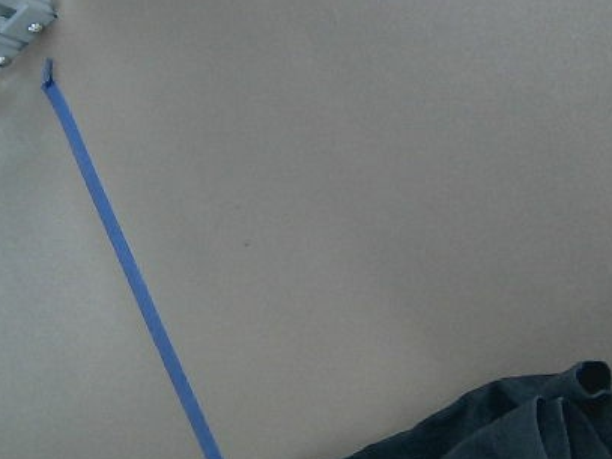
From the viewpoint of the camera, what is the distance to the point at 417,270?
0.324 m

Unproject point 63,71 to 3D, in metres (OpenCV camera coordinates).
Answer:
(-0.147, -0.096, 0.431)

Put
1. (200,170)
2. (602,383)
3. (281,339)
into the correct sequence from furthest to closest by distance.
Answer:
(200,170)
(281,339)
(602,383)

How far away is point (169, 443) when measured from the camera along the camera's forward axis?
0.386m

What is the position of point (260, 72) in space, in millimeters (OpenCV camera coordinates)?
(-23, -82, 368)

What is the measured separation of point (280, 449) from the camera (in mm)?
354

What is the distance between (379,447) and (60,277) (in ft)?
0.731

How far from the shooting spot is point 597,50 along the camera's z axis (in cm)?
29.2

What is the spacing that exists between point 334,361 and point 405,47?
15.6 centimetres

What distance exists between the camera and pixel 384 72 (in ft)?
1.104

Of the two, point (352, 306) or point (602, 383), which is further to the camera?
point (352, 306)

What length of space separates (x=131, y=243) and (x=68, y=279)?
5.3 cm

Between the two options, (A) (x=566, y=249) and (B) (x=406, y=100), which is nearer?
(A) (x=566, y=249)

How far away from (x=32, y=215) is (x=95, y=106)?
0.082m

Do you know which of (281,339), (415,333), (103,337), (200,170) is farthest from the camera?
(103,337)

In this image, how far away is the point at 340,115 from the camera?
34.6 centimetres

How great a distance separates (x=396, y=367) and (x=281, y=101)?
0.482 ft

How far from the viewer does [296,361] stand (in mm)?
351

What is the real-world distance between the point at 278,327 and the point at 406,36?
0.157 metres

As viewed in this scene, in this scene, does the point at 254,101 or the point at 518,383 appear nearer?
the point at 518,383

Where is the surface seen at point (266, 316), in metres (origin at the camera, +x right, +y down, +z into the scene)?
(-0.020, 0.045, 0.360)

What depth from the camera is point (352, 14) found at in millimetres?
345

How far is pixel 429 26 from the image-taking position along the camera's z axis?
327 mm
